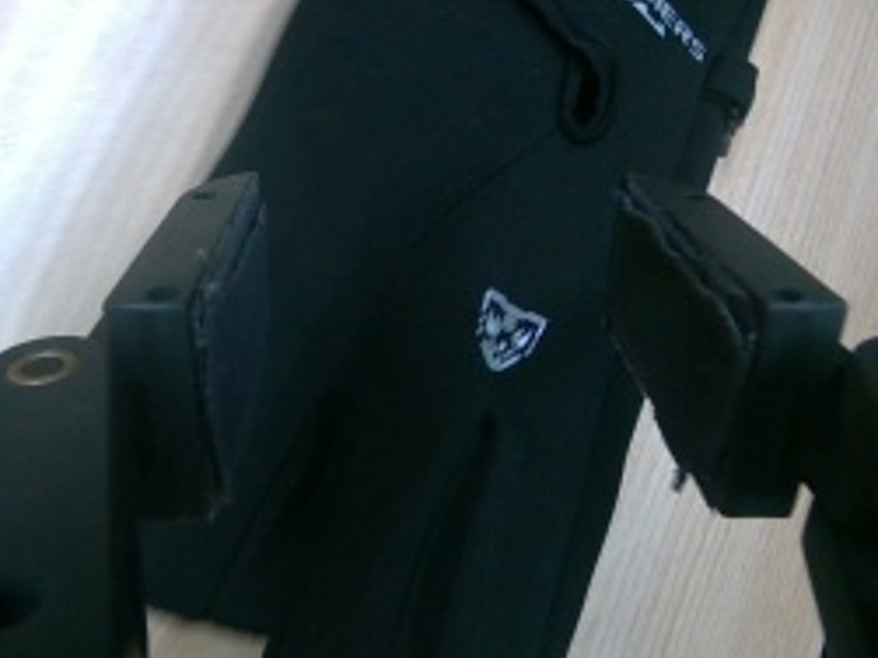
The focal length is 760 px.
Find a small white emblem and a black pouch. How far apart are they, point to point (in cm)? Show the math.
Small white emblem: at (512, 327), depth ≈ 14.7 cm
Black pouch: at (512, 64), depth ≈ 15.2 cm
Gap in the image plane ≈ 5.2 cm
Depth gap = 15.2 - 14.7 = 0.5 cm
Total distance = sqrt(gap in the image plane^2 + depth gap^2) = sqrt(5.2^2 + 0.5^2) = 5.2 cm
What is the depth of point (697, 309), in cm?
8.4
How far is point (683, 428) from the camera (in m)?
0.088
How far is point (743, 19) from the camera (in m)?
0.174
